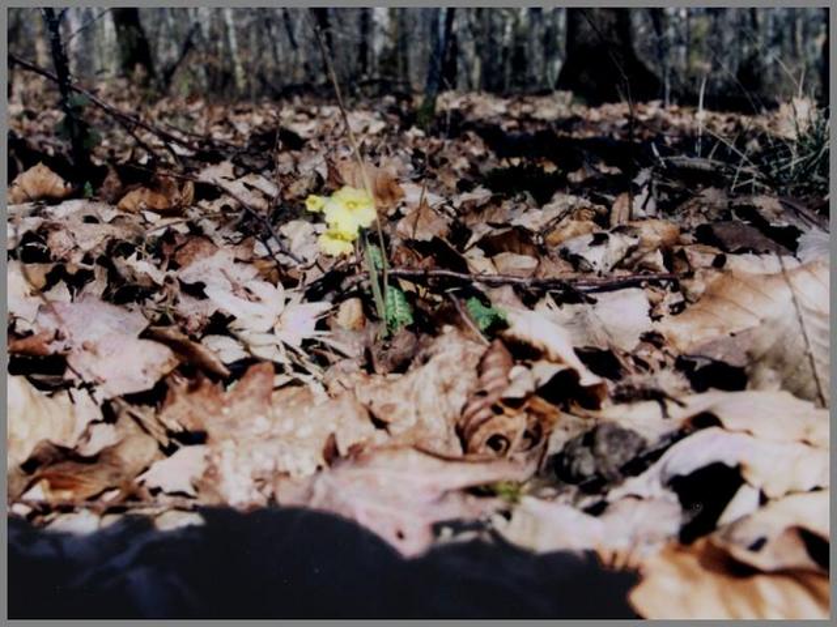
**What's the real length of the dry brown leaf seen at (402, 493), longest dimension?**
I make the dry brown leaf seen at (402, 493) about 141 mm.

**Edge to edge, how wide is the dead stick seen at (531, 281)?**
About 6 mm.

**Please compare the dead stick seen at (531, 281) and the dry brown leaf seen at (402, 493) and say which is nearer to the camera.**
The dry brown leaf is in front.

